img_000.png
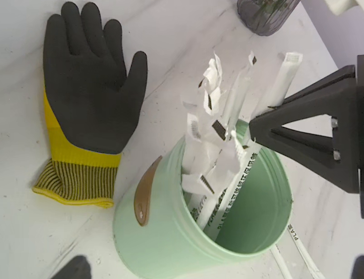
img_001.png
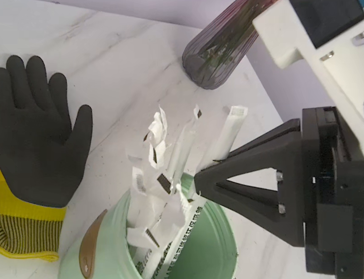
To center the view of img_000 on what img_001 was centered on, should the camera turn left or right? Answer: Right
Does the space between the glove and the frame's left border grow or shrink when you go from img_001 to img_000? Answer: Grow
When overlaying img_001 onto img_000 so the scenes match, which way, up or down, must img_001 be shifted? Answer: Up
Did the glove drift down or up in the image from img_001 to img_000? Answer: Up
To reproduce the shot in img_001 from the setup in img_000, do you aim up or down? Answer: Up
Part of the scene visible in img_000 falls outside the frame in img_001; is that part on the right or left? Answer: Left
